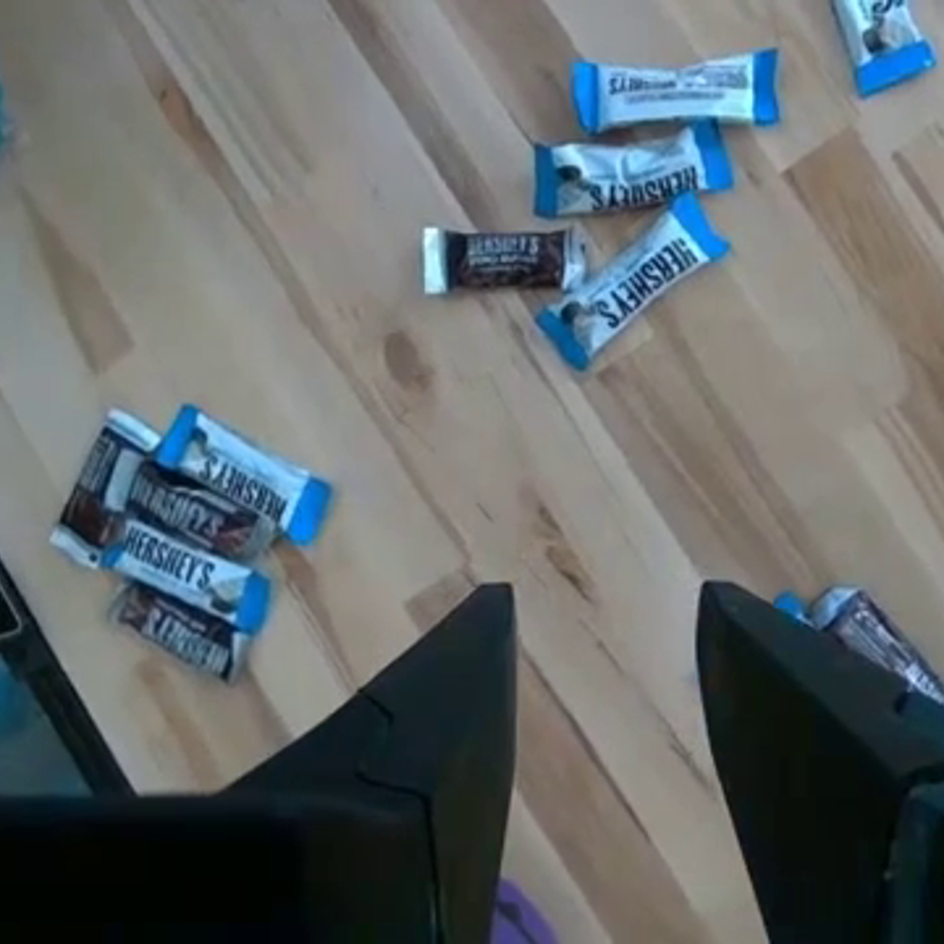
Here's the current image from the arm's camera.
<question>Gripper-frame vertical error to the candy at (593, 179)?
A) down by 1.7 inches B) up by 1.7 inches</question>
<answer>B</answer>
